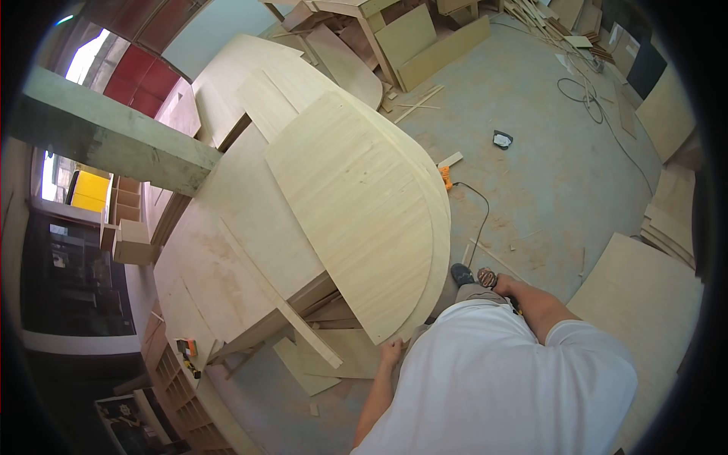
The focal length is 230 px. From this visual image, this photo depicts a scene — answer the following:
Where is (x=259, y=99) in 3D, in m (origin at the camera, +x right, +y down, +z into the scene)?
(-0.711, -0.942, 1.469)

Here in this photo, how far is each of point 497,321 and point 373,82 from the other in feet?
6.095

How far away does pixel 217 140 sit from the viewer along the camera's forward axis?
1.865 m

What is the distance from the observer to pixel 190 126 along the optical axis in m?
2.011

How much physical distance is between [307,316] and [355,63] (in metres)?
2.126

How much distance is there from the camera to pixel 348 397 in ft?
4.488

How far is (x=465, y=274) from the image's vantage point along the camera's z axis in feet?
4.074

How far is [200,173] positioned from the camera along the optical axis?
154.5 cm

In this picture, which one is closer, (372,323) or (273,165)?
(372,323)

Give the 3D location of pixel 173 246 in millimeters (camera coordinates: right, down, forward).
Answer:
(-1682, 200, 1695)

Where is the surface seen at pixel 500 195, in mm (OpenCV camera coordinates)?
(947, -189, 1280)

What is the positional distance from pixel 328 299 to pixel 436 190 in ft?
3.441

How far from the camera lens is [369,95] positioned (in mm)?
1663

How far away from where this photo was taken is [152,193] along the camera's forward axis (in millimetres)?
2191

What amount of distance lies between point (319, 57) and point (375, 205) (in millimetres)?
2022

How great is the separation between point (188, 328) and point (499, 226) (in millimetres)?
2469

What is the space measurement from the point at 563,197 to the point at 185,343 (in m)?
3.002

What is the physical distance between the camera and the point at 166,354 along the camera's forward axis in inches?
75.53

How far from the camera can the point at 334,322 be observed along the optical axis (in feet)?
5.066
